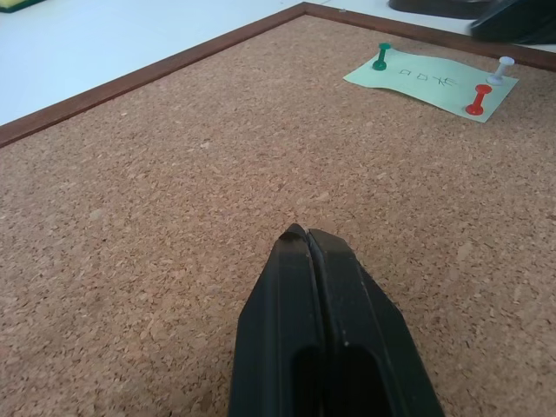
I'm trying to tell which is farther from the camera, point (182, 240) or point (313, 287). Point (182, 240)
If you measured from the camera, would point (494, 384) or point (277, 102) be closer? Point (494, 384)
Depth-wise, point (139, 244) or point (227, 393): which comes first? Point (227, 393)
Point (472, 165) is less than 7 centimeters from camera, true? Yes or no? No
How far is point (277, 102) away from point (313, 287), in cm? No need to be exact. Around 13 centimeters
